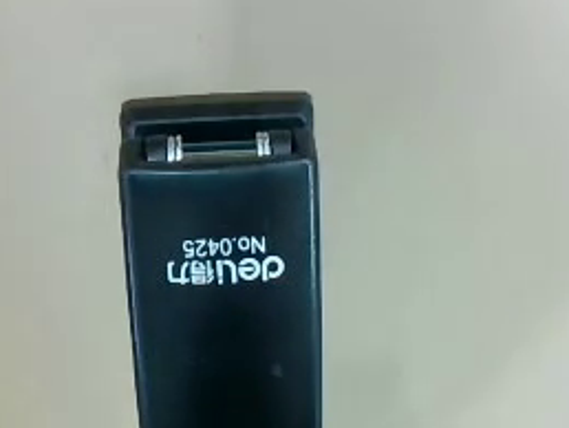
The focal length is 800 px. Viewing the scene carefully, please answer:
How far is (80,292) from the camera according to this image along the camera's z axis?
32.8 centimetres

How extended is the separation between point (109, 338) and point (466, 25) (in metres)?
0.200

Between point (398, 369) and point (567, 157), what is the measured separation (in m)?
0.123

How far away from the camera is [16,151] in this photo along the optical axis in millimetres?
306

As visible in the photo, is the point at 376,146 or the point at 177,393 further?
the point at 376,146

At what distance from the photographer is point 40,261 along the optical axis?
0.322 meters

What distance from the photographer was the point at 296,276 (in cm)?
11.1

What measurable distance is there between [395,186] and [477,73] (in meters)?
0.058

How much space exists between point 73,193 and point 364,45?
130 mm

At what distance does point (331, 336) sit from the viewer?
0.349m

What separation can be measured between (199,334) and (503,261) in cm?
26.2

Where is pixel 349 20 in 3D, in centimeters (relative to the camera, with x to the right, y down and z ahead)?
(2.6, -7.6, 30.8)

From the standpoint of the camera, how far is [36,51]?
295 mm

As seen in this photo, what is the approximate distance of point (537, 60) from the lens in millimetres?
322

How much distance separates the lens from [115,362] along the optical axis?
0.340 metres

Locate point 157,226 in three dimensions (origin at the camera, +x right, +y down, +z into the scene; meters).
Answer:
(-0.017, 0.002, 0.108)

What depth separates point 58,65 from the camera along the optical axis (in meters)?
0.298

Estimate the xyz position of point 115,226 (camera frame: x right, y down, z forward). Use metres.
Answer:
(-0.069, 0.004, 0.321)

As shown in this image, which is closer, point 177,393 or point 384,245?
point 177,393

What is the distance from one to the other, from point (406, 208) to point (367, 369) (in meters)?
0.077
